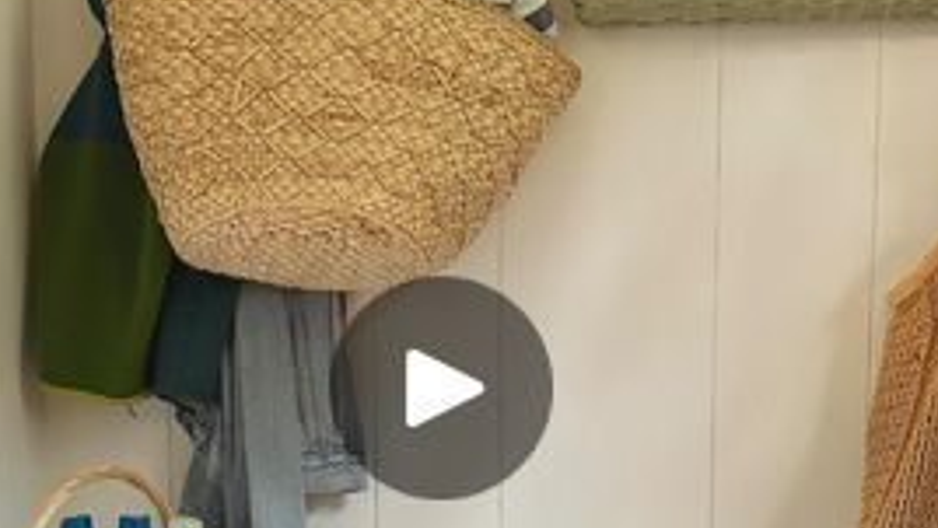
* **the woven straw tote bag near (330, 99)/pixel (666, 103) closer to camera:** the woven straw tote bag near (330, 99)
* **measured depth of the green jacket near (96, 148):** 6.0 ft
* **pixel (449, 183) camera depth:** 5.4 ft
* **pixel (764, 491) camera range:** 6.3 ft
